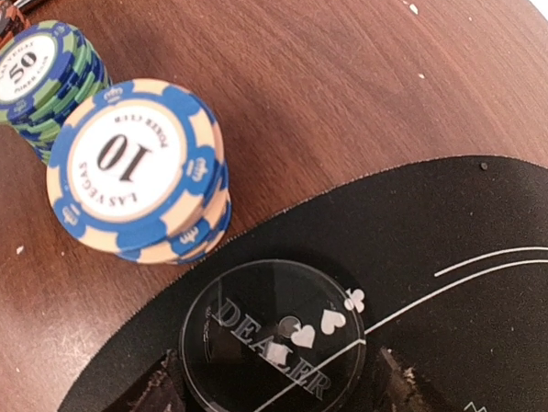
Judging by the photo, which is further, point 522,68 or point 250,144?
point 522,68

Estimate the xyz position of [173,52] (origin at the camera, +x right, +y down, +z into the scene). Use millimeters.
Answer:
(-46, -69, 125)

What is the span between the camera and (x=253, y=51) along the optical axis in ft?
0.42

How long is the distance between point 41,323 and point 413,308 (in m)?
0.15

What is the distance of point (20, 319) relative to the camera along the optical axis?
3.66 inches

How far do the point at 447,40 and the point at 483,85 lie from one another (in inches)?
1.33

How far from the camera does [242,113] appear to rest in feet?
0.40

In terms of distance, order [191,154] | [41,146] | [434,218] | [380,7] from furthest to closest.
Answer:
[380,7] → [434,218] → [41,146] → [191,154]

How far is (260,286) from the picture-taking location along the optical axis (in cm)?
10.3

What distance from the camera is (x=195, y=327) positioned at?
97mm

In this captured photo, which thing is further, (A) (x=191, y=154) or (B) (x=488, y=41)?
(B) (x=488, y=41)

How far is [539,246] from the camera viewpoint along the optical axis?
0.384ft

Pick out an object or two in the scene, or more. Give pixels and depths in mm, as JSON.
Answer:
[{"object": "black mat", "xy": [455, 263], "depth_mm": 111}]

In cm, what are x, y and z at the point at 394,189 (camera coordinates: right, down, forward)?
(4.7, -0.6, 11.6)

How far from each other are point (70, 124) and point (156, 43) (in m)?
0.09

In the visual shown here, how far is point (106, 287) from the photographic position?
0.10 m

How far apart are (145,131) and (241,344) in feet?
0.24

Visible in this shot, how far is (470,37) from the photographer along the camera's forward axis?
5.81 inches
